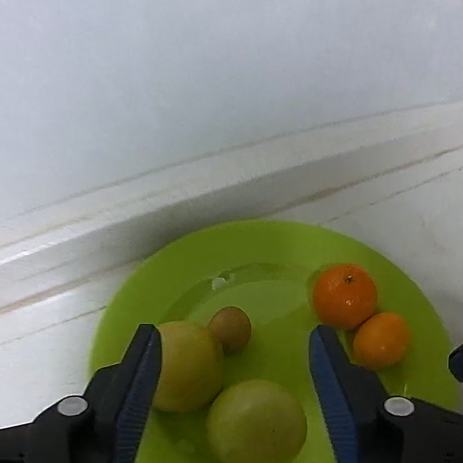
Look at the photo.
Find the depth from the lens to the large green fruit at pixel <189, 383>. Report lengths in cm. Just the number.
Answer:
17.7
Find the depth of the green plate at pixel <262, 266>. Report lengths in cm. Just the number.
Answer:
26.8
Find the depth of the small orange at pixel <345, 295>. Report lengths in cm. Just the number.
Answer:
22.2
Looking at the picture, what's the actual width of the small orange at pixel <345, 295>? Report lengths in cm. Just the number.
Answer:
4.0
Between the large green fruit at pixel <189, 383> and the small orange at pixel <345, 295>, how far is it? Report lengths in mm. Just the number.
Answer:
106
